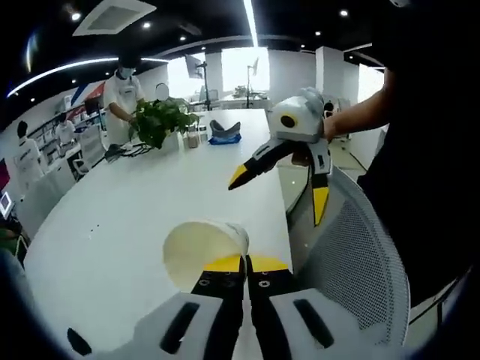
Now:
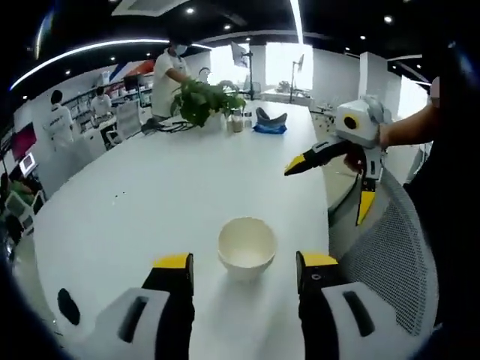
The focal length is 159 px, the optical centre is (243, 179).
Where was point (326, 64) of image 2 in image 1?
[282, 63]
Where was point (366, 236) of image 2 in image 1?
[326, 232]
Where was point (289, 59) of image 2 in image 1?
[244, 64]
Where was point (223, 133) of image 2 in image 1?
[181, 151]
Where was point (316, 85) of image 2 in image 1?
[273, 85]
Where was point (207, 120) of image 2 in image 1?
[164, 140]
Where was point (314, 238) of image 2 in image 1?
[274, 243]
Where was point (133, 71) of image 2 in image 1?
[93, 93]
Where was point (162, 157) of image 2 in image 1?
[126, 184]
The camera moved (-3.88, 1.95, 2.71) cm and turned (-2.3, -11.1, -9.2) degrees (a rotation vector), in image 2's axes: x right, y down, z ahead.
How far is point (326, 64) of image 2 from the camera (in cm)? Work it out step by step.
Match in image 1: (282, 63)
Lens distortion: too large to triangulate
Depth by eye ≈ 378.0 cm
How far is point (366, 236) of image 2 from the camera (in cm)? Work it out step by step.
Match in image 1: (326, 232)
Lens distortion: too large to triangulate
Depth by eye ≈ 24.2 cm
